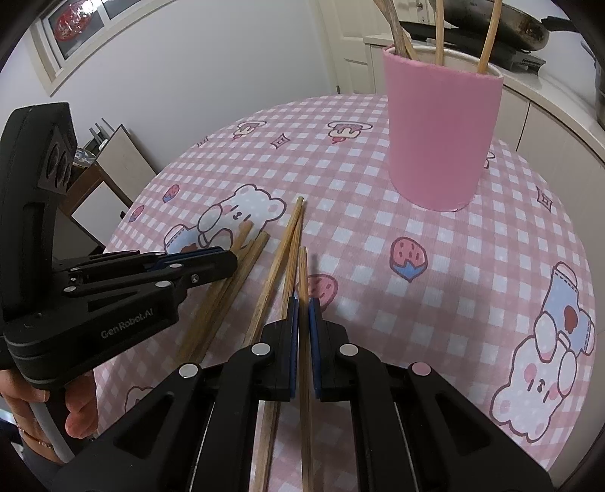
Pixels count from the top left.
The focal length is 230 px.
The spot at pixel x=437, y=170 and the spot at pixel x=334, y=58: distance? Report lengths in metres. 1.307 metres
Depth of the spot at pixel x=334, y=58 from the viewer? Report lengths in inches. 37.9 inches
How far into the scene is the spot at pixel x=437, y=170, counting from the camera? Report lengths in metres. 0.109 metres
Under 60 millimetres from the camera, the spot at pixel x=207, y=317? no
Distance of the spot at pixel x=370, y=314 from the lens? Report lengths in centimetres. 11.1 centimetres
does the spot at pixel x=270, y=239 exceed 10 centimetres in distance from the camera yes
